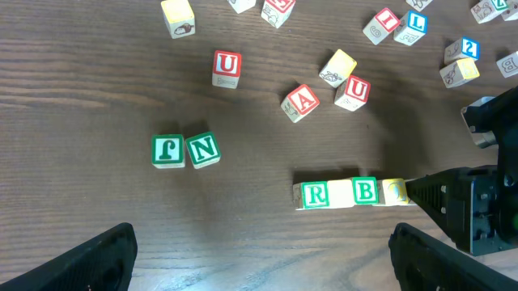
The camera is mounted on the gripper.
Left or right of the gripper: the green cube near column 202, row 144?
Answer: left
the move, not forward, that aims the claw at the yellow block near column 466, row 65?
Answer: right by 29.0 cm and up by 1.3 cm
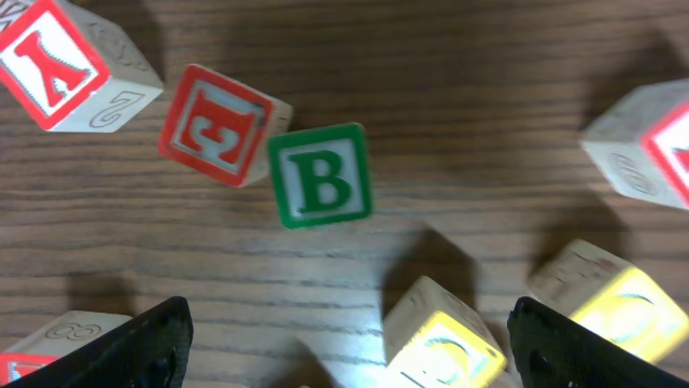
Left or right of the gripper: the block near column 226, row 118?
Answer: left
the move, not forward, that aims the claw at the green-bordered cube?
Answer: left by 0.8 cm and up by 3.3 cm
